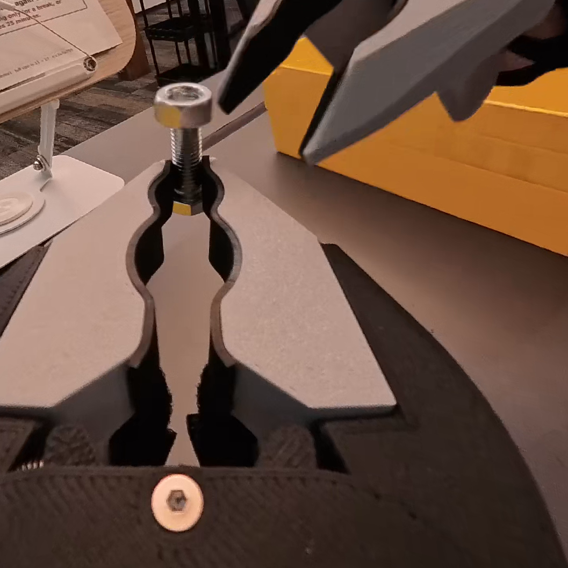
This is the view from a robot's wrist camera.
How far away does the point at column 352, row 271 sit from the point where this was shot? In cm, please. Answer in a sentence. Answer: The camera is separated from the point at column 352, row 271 by 9.4 cm.
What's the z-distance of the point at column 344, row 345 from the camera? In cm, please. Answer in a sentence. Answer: The camera is separated from the point at column 344, row 345 by 8.0 cm.
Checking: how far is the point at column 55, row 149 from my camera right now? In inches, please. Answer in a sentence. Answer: The point at column 55, row 149 appears at a camera distance of 82.3 in.
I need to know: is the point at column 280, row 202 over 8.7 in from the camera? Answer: yes
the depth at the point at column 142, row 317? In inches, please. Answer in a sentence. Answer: The distance from the camera to the point at column 142, row 317 is 3.0 in.
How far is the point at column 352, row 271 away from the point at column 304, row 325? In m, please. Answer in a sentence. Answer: The distance from the point at column 352, row 271 to the point at column 304, row 325 is 0.019 m.
